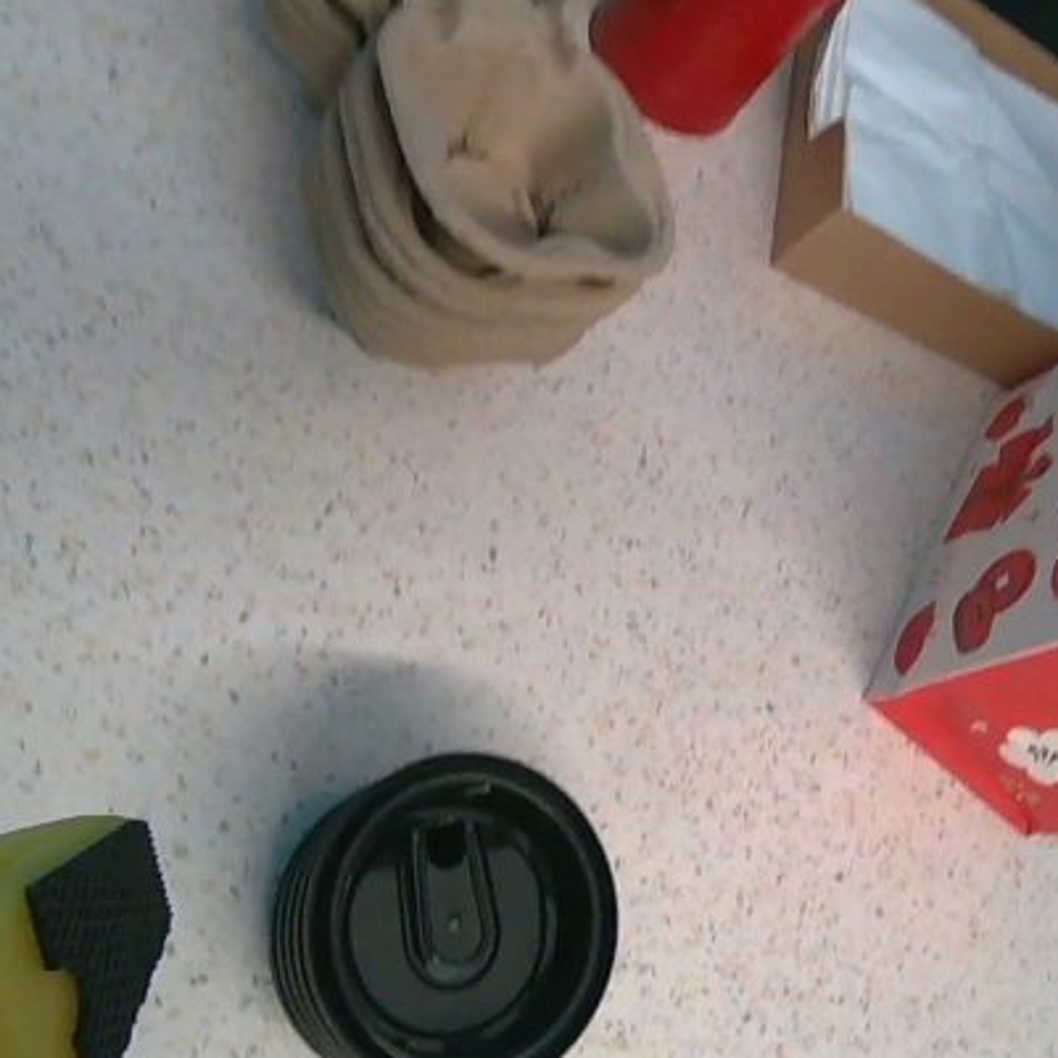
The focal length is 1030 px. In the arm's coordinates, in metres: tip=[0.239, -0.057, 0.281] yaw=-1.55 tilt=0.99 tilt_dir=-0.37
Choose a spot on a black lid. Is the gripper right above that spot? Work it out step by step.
Black lid: pixel (452, 911)
Going straight down, the gripper lands at: (198, 917)
Offset right in the picture ≈ 0.062 m
Offset up in the picture ≈ 0.003 m
Picture right, in the arm's axes = (cos(yaw), sin(yaw)) = (cos(-1.55), sin(-1.55)) = (0.021, -1.000)
Picture up, in the arm's axes = (-sin(yaw), cos(yaw)) = (1.000, 0.021)
Move = offset right × picture right + offset up × picture up = 0.062 × (0.021, -1.000) + 0.003 × (1.000, 0.021) = (0.004, -0.062) m
Target = tip + move = (0.239, -0.057) + (0.004, -0.062) = (0.243, -0.119) m
Length of the move = √(0.004² + (-0.062)²) = 0.062 m
Lined up (within 0.02 m)? 0.062 ≥ 0.02, so no
